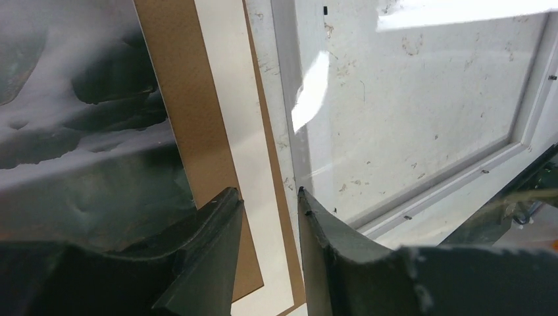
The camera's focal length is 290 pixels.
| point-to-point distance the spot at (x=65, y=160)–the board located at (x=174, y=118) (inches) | 2 |
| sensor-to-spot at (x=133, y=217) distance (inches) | 7 |
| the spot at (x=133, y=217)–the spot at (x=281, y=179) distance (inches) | 4 |
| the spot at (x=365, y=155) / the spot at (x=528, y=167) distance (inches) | 15 |
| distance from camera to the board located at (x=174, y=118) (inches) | 6 |
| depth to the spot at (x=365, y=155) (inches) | 10 |
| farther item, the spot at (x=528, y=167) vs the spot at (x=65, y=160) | spot at (x=528, y=167) |
